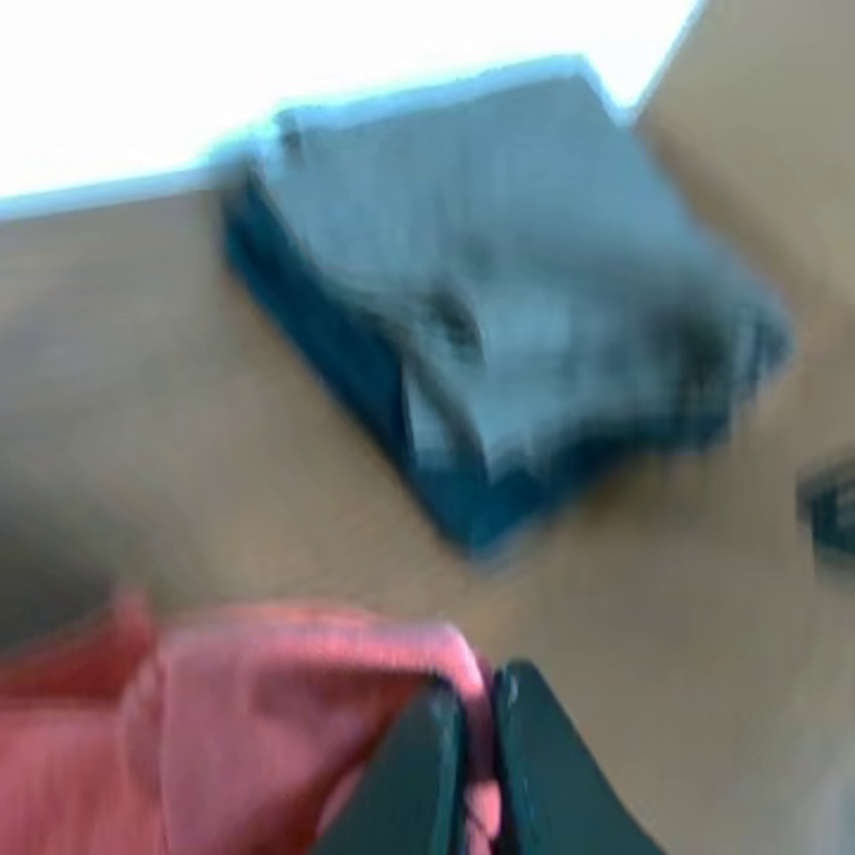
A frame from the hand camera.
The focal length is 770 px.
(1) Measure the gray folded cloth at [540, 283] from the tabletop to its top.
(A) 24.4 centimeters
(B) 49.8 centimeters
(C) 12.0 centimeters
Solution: C
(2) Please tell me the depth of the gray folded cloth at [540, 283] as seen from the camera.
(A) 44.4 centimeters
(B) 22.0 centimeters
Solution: A
